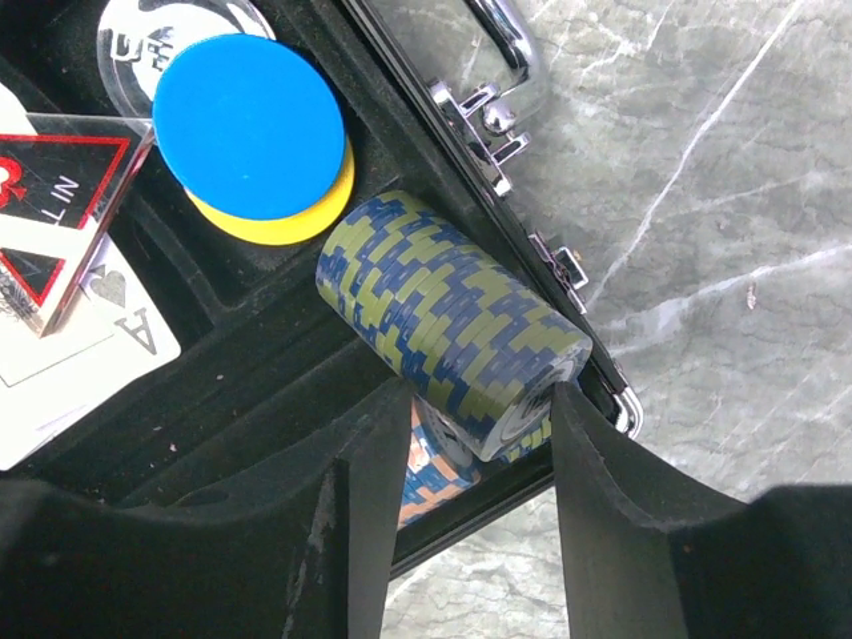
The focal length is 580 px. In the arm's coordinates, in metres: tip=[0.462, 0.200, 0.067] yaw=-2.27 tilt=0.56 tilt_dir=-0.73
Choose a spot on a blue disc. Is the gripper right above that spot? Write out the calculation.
Blue disc: pixel (248, 125)
Going straight down, the gripper lands at: (478, 389)
Gap right in the image ≈ -0.063 m
Gap up in the image ≈ 0.065 m
Image right, in the arm's axes = (cos(yaw), sin(yaw)) = (cos(-2.27), sin(-2.27)) = (-0.644, -0.765)
Image up, in the arm's axes = (-sin(yaw), cos(yaw)) = (0.765, -0.644)
Move = gap right · image right + gap up · image up = -0.063 · (-0.644, -0.765) + 0.065 · (0.765, -0.644) = (0.090, 0.006) m
New position = tip + move = (0.462, 0.200) + (0.090, 0.006) = (0.552, 0.206) m
Distance to move = √(0.090² + 0.006²) = 0.090 m
Lined up (within 0.02 m)? 0.090 ≥ 0.02, so no
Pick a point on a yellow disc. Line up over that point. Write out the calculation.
Yellow disc: pixel (284, 232)
Going straight down, the gripper lands at: (478, 389)
Gap right in the image ≈ -0.060 m
Gap up in the image ≈ 0.034 m
Image right, in the arm's axes = (cos(yaw), sin(yaw)) = (cos(-2.27), sin(-2.27)) = (-0.644, -0.765)
Image up, in the arm's axes = (-sin(yaw), cos(yaw)) = (0.765, -0.644)
Move = gap right · image right + gap up · image up = -0.060 · (-0.644, -0.765) + 0.034 · (0.765, -0.644) = (0.065, 0.024) m
New position = tip + move = (0.462, 0.200) + (0.065, 0.024) = (0.527, 0.224) m
Distance to move = √(0.065² + 0.024²) = 0.069 m
Lined up to begin with (within 0.02 m)? 0.069 ≥ 0.02, so no
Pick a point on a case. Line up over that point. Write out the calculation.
Case: pixel (276, 369)
Going straight down, the gripper lands at: (478, 389)
Gap right in the image ≈ -0.070 m
Gap up in the image ≈ -0.015 m, after correcting for the viewing angle (in raw pixels, the point is above the landing spot)
Image right, in the arm's axes = (cos(yaw), sin(yaw)) = (cos(-2.27), sin(-2.27)) = (-0.644, -0.765)
Image up, in the arm's axes = (-sin(yaw), cos(yaw)) = (0.765, -0.644)
Move = gap right · image right + gap up · image up = -0.070 · (-0.644, -0.765) + (-0.015) · (0.765, -0.644) = (0.034, 0.063) m
New position = tip + move = (0.462, 0.200) + (0.034, 0.063) = (0.496, 0.263) m
Distance to move = √(0.034² + 0.063²) = 0.072 m
Lined up to begin with (within 0.02 m)? 0.072 ≥ 0.02, so no
